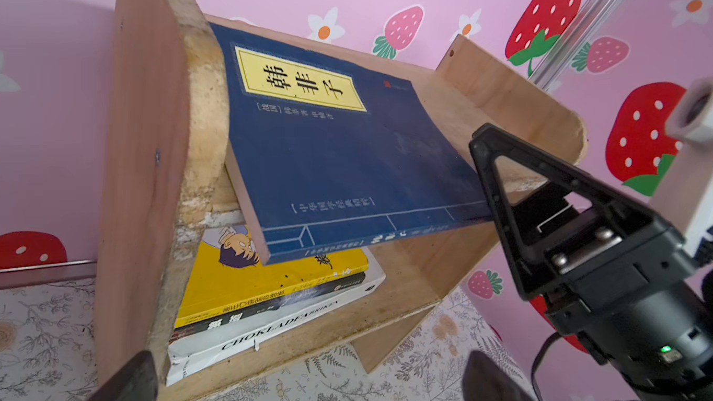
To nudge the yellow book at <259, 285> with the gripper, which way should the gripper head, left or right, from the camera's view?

left

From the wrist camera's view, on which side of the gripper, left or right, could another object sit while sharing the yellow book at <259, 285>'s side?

left

